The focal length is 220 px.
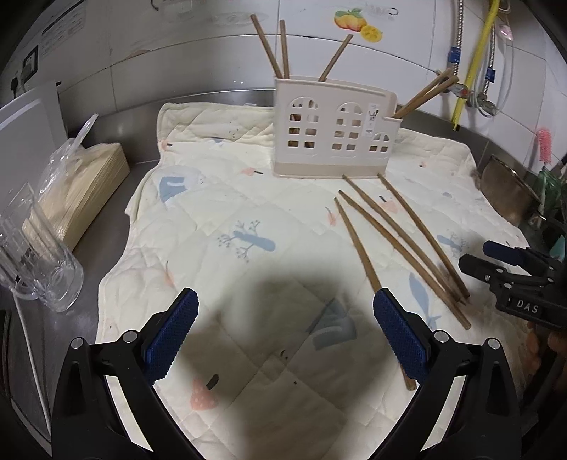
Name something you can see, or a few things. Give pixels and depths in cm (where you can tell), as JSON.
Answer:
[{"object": "cream utensil holder", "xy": [333, 131], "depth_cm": 26.8}, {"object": "glass mug", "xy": [39, 255]}, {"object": "white board", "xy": [25, 142]}, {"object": "quilted cloth", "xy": [220, 212], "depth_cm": 24.9}]

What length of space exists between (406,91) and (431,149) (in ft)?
0.487

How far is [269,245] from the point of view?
0.219 meters

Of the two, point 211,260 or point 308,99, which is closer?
point 211,260

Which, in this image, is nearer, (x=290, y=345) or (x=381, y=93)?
(x=290, y=345)

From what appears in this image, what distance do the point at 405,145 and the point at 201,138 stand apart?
413mm

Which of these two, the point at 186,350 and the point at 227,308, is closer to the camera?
the point at 186,350

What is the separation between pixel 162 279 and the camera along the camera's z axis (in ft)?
0.576

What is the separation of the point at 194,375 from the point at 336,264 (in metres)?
0.161

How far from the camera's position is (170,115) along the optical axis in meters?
0.297

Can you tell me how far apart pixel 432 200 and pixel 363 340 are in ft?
0.906

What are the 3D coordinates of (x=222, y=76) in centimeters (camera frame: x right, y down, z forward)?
(-11.4, -27.4, 30.9)

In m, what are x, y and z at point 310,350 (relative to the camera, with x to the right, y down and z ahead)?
(0.019, 0.092, 0.145)

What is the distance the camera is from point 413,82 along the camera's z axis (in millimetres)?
333

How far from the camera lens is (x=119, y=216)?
0.250 meters

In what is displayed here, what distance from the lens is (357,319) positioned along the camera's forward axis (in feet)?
0.541

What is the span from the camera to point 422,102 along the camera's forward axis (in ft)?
0.760

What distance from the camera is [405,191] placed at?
1.028 ft
